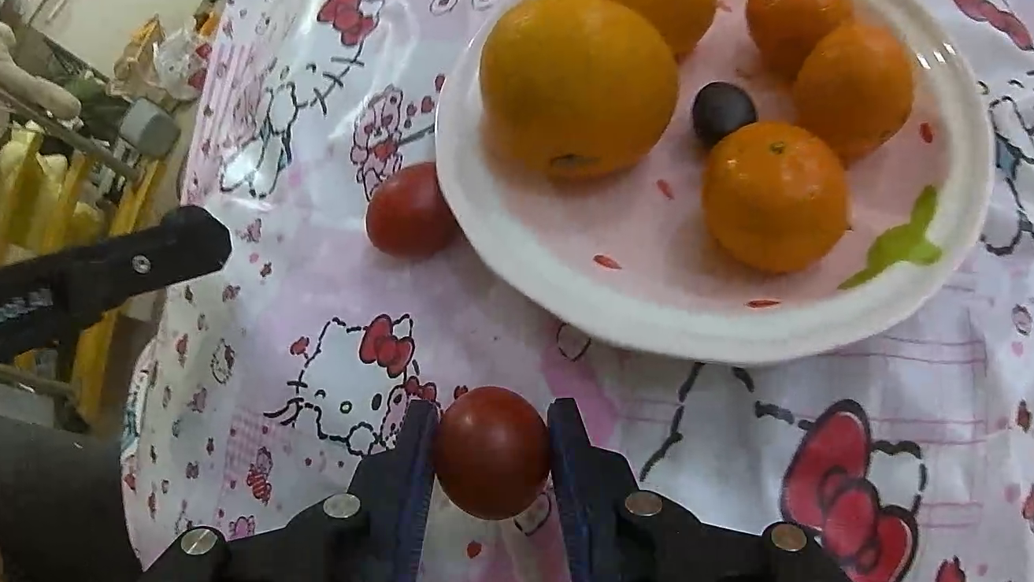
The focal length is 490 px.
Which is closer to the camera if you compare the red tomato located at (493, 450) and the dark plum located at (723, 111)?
The red tomato

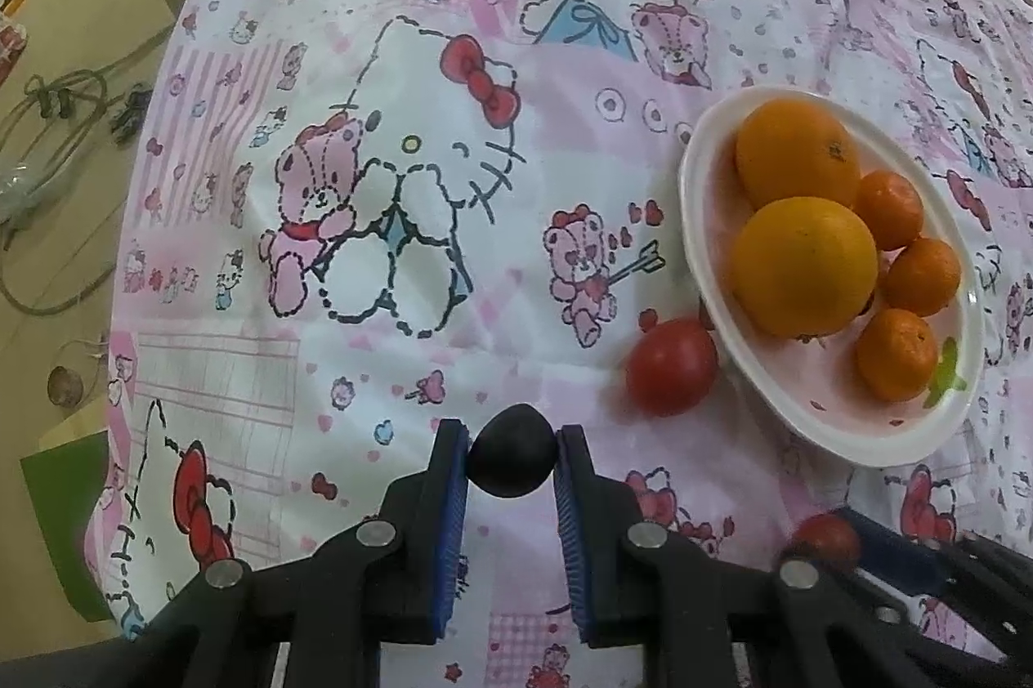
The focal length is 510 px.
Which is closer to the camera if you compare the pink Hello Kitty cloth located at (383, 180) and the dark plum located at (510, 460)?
The dark plum

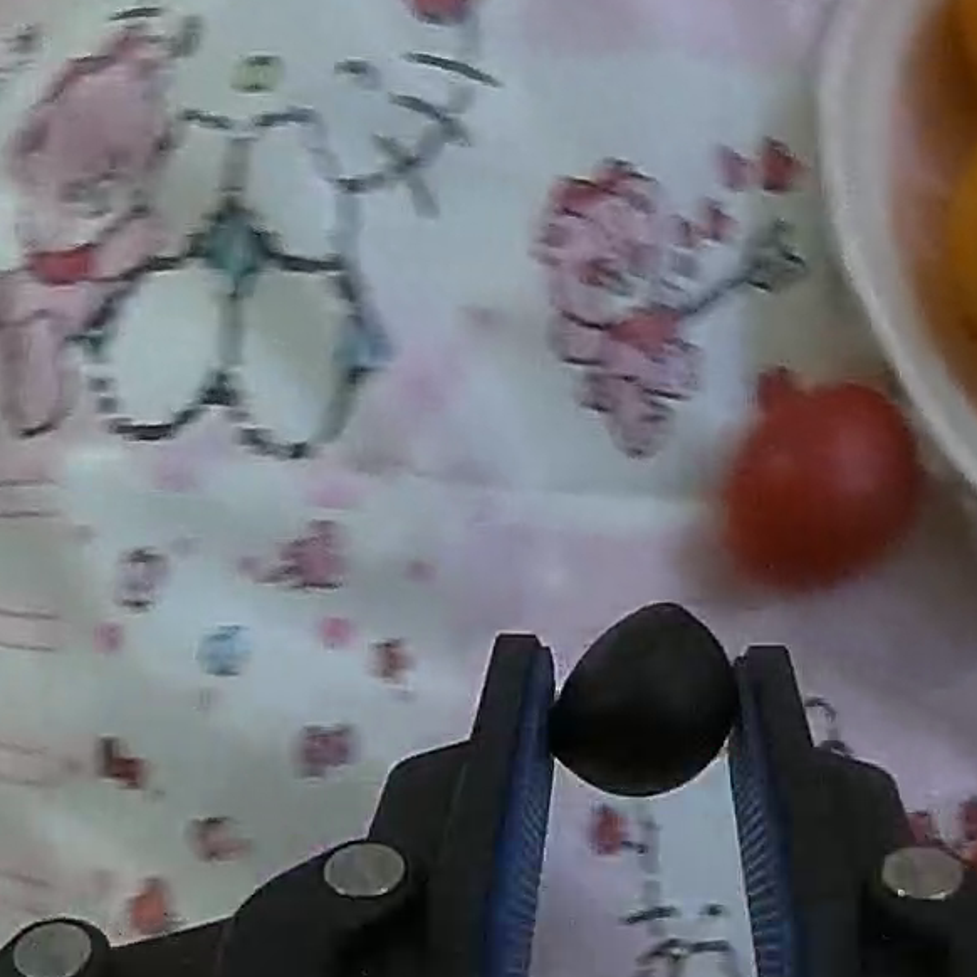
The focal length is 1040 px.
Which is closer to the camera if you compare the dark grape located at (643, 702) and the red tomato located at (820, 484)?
The dark grape

